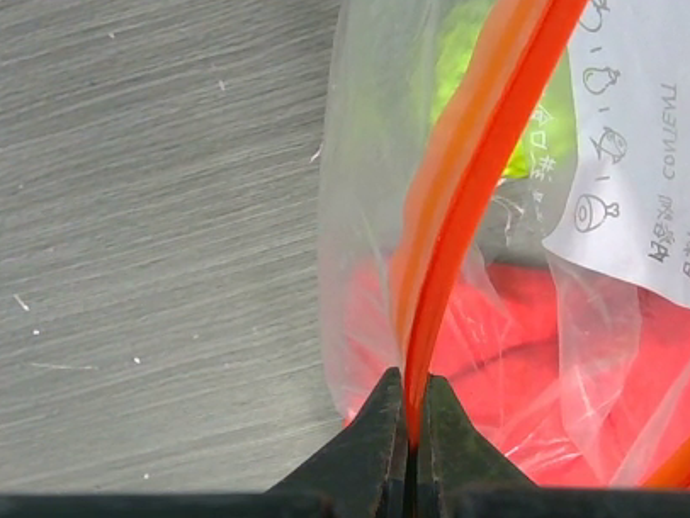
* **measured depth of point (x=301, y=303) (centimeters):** 36.2
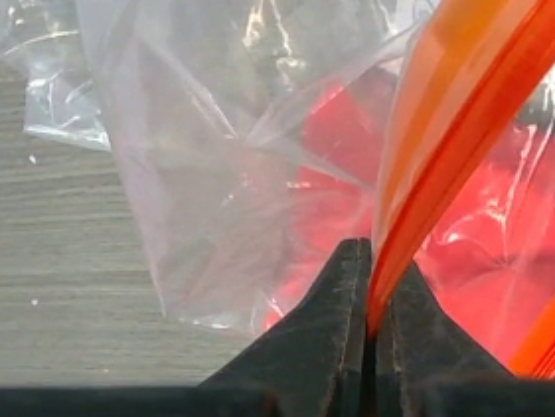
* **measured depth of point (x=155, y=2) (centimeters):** 28.6
